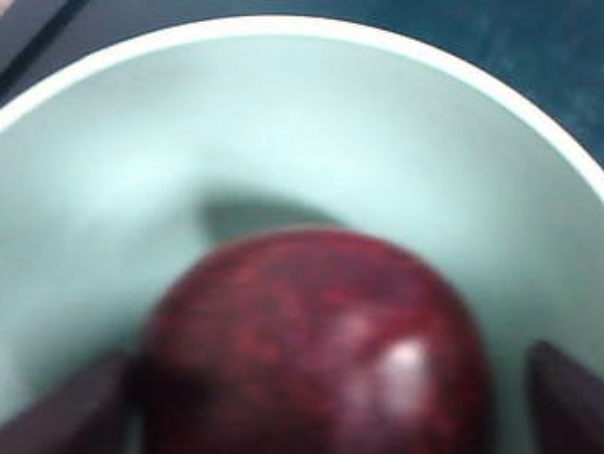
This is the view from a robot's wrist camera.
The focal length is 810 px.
Q: Judging by depth only, is the plum @ (316, 415) nearer to the viewer than the teal bowl @ (106, 189)?
A: Yep
Q: camera to the point at (302, 307) distance pls
A: The point at (302, 307) sits about 112 mm away.
Q: Compute the depth of the point at (43, 110) in camera coordinates.
A: Maybe 127 mm.
